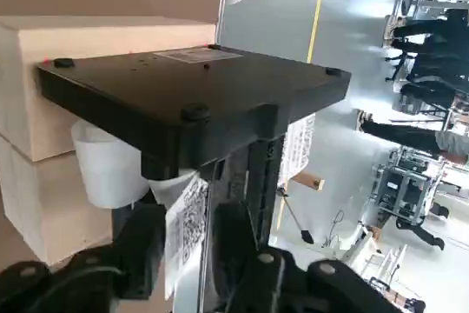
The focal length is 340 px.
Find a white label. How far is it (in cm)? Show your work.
Position in the image: (194, 56)
Edges: (156, 55), (241, 55)
Size in pixels = 241 - 156 = 85 px
True size ≈ 7.6 cm
Distance = focal length * true size / size in pixels = 340 * 7.6 / 85 = 30.4 cm
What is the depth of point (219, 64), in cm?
26.6
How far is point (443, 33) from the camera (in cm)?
375.4
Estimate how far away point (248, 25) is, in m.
1.78
